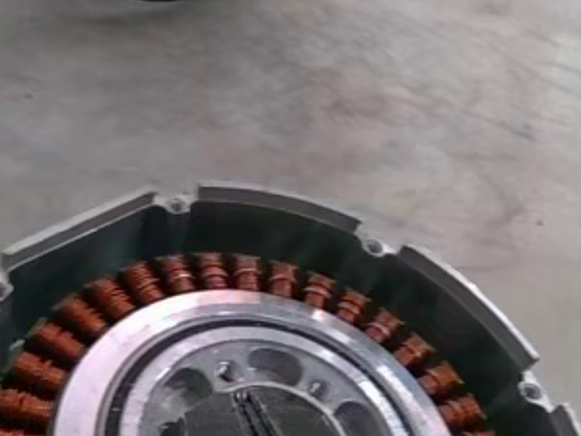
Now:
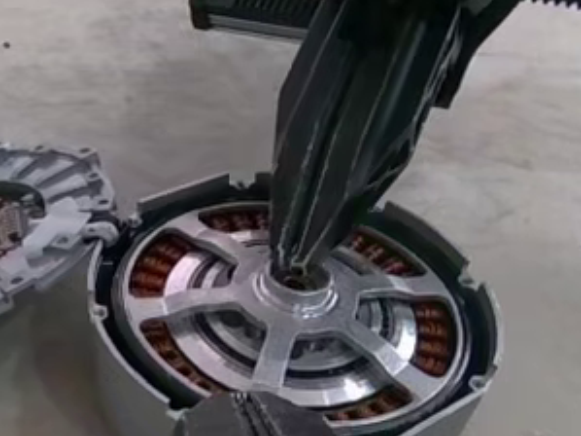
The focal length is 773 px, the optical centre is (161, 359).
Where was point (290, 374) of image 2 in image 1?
out of view
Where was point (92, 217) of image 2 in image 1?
out of view
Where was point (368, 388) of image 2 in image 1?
out of view
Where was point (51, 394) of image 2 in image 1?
out of view
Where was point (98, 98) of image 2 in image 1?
out of view
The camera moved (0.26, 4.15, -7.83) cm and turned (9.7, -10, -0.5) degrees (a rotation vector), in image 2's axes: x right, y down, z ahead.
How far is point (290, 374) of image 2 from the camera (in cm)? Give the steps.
In image 1: out of view, so can't triangulate
Depth by eye ≈ 15.8 cm
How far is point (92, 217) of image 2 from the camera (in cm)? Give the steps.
In image 1: out of view, so can't triangulate
Depth by eye ≈ 18.3 cm
